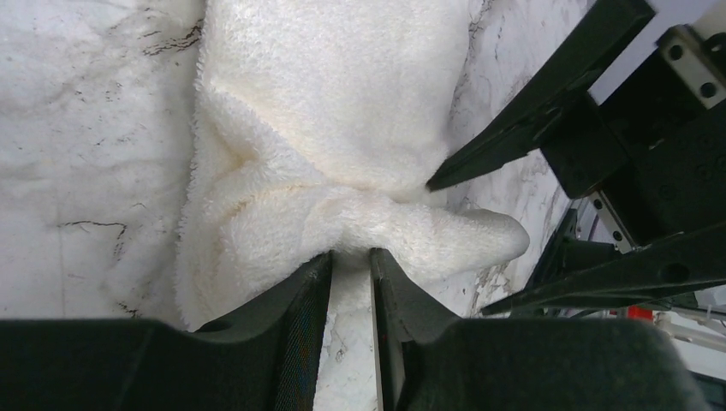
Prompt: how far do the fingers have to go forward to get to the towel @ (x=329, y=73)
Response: 0.055 m in the pointing direction.

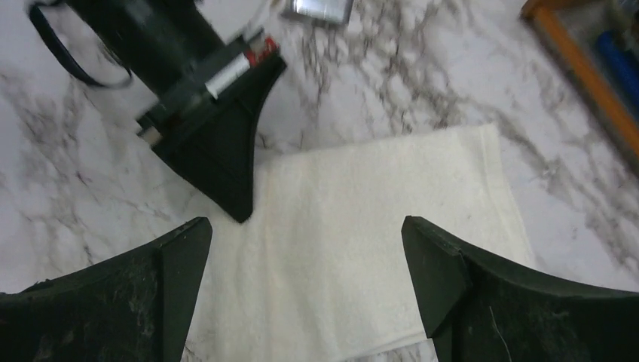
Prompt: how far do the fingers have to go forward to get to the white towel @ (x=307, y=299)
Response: 0.010 m in the pointing direction.

